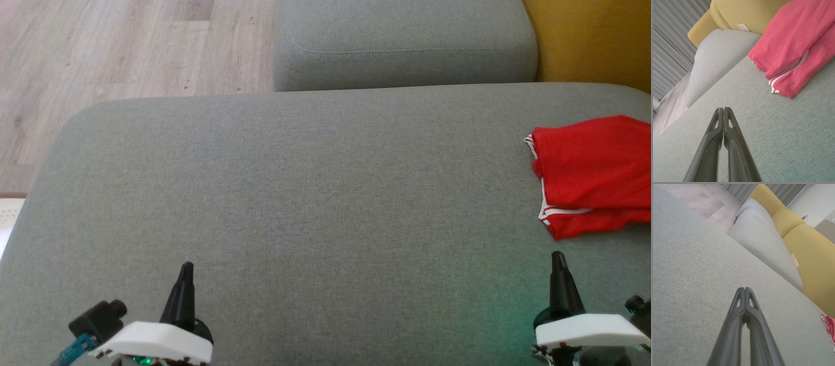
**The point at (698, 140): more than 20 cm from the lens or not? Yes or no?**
Yes.

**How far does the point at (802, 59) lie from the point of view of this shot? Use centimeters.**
That's 21.8 cm.

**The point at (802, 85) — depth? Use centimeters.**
Estimated at 20.3 cm.

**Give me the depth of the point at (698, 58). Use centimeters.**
Roughly 122.1 cm.

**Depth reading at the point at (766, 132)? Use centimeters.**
Depth: 18.9 cm.

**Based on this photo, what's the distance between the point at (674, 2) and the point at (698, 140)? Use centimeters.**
That's roughly 378.8 cm.

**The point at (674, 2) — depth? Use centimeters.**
Its depth is about 295.0 cm.

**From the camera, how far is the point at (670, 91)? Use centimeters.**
The camera is 345.6 cm from the point at (670, 91).

